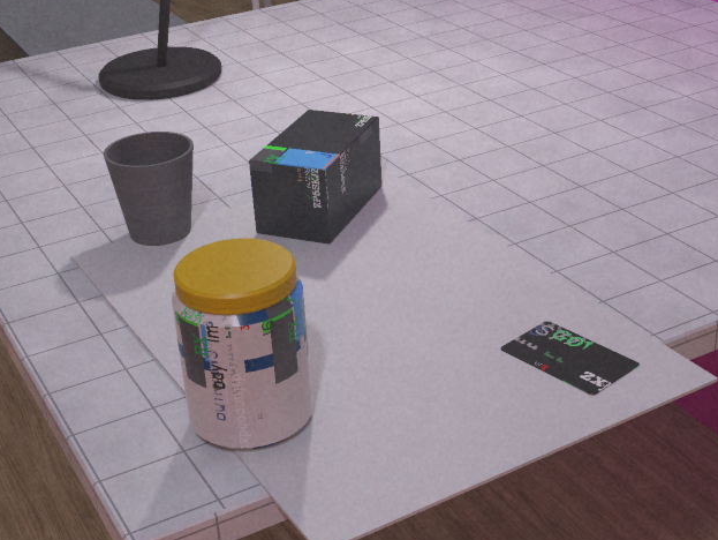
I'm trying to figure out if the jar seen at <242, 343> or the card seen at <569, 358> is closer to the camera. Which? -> The jar
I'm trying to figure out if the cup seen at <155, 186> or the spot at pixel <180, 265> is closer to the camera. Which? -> The spot at pixel <180, 265>
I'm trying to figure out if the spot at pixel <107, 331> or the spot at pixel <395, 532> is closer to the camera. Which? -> The spot at pixel <107, 331>
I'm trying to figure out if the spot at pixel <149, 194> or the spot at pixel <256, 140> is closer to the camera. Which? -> The spot at pixel <149, 194>
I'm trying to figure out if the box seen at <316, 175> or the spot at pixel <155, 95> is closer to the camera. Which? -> The box seen at <316, 175>
